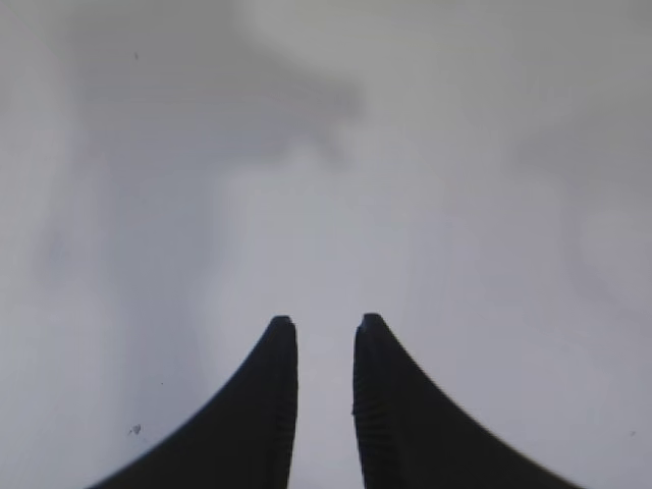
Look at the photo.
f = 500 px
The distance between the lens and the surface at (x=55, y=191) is 295 millimetres.
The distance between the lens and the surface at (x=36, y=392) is 297 millimetres.
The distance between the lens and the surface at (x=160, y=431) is 305 millimetres.
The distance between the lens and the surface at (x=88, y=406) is 300 millimetres.
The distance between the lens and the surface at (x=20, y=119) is 292 millimetres.
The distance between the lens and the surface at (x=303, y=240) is 311 millimetres.
